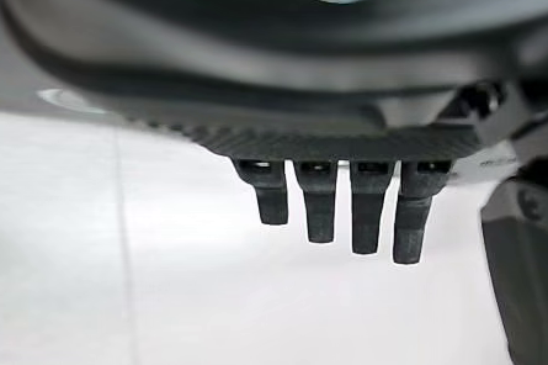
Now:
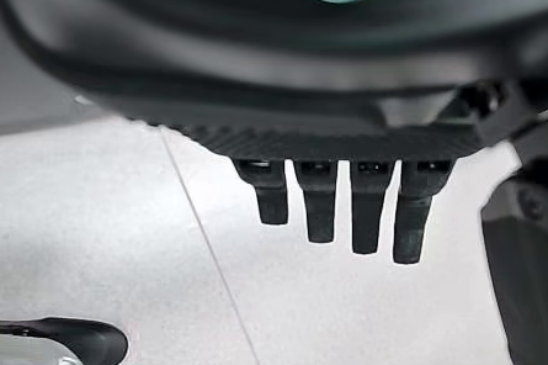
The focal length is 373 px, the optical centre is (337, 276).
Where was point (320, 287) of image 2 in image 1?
[230, 331]
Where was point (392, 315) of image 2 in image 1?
out of view
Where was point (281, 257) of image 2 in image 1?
[197, 292]
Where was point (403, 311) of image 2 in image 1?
out of view
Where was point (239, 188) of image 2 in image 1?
[174, 219]
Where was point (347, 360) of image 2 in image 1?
out of view
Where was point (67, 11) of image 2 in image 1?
on the gripper
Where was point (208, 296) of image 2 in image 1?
[107, 309]
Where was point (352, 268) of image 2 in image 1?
[269, 321]
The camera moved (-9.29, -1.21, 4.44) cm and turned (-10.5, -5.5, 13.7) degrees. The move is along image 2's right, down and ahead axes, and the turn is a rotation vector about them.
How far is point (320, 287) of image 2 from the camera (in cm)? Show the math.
Match in image 1: (230, 331)
Lens distortion: small
Without the rotation = (230, 331) rotated by (10.5, 5.5, -13.7) degrees = (276, 281)
Disparity in x = 276 − 320 = -44 px
Pixels from centre = 276 − 337 = -61 px
Depth = (focal length × move right − pixels from centre × move ahead) ÷ disparity = (373 × (-9.29) − (-61) × 4.44) ÷ (-44) = (-3465.17 − (-270.84)) ÷ (-44) = -3194.33 ÷ (-44) = 72.6 cm
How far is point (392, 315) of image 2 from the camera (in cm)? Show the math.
Match in image 1: out of view, so can't triangulate
Depth ≈ 86.9 cm
